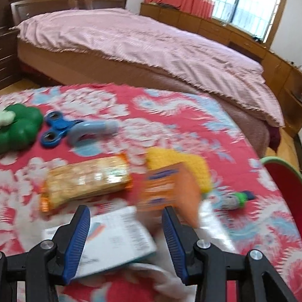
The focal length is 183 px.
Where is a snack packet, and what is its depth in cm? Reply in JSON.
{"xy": [86, 182], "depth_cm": 17.8}
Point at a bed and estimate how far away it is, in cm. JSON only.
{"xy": [145, 44], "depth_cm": 82.3}
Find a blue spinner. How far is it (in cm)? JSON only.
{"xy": [58, 133], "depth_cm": 23.5}
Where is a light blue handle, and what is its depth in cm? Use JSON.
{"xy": [92, 128], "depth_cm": 23.3}
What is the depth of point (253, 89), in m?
0.62
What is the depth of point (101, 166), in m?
0.19
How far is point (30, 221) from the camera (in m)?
0.16
